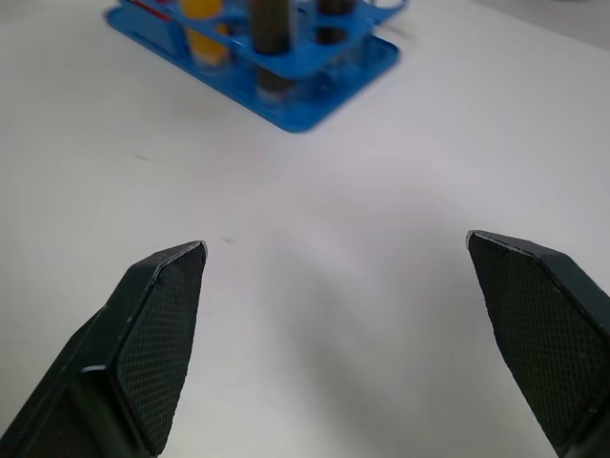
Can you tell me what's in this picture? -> A pale tabletop with a blue rack holding tubes with yellow and dark contents at the top, seen between two dark gripper fingers.
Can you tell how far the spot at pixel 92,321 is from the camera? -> 6.3cm
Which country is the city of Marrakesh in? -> Marrakesh is in Morocco.
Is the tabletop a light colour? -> Yes, it's whitish.
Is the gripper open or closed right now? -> It's open.
